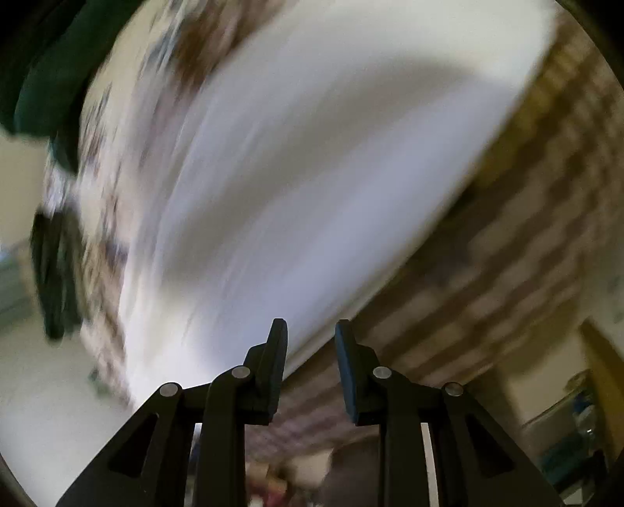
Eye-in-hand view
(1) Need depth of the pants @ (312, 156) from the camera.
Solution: 18.6 cm from the camera.
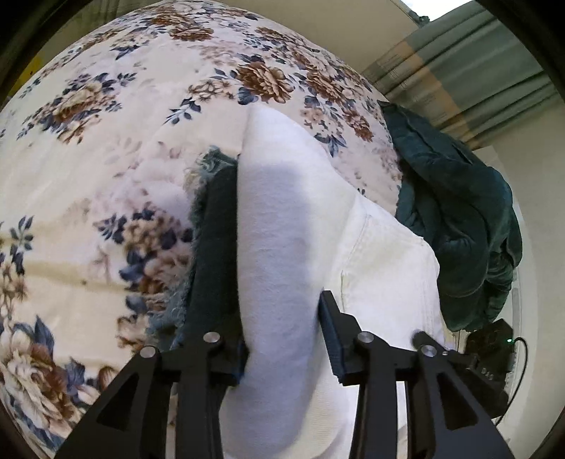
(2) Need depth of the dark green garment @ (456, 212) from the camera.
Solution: 41.7 cm from the camera.
